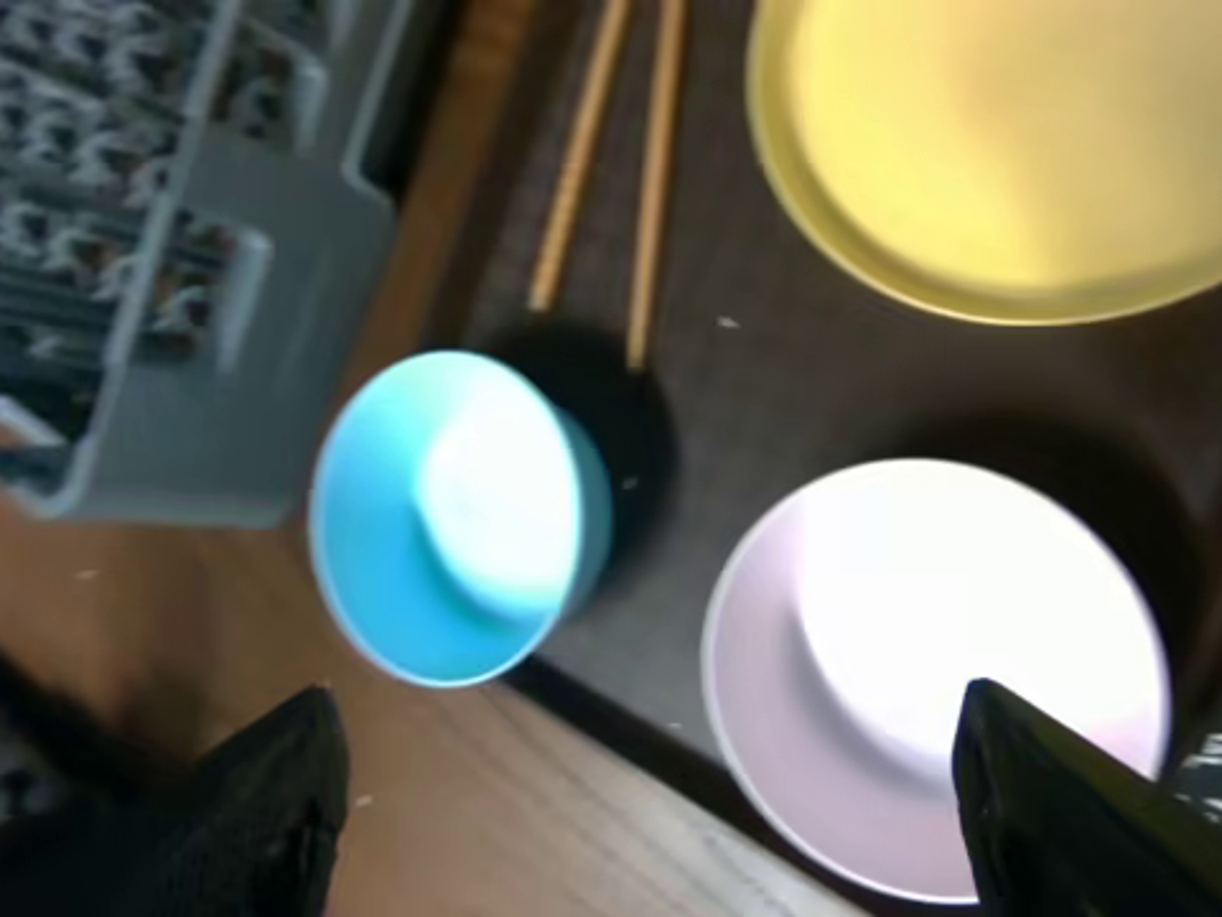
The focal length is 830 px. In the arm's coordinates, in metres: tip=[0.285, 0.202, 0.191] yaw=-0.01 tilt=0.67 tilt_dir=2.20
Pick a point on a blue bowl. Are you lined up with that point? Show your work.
Blue bowl: pixel (464, 497)
Spot straight below the gripper: (889, 614)
Gap right in the picture ≈ -0.170 m
Gap up in the picture ≈ 0.039 m
Picture right, in the arm's axes = (cos(yaw), sin(yaw)) = (cos(-0.01), sin(-0.01)) = (1.000, -0.010)
Picture up, in the arm's axes = (-sin(yaw), cos(yaw)) = (0.010, 1.000)
Move = gap right × picture right + gap up × picture up = -0.170 × (1.000, -0.010) + 0.039 × (0.010, 1.000) = (-0.170, 0.041) m
New position = tip + move = (0.285, 0.202) + (-0.170, 0.041) = (0.115, 0.243) m
Distance to move = √((-0.170)² + 0.041²) = 0.175 m
Lined up (within 0.02 m)? 0.175 ≥ 0.02, so no
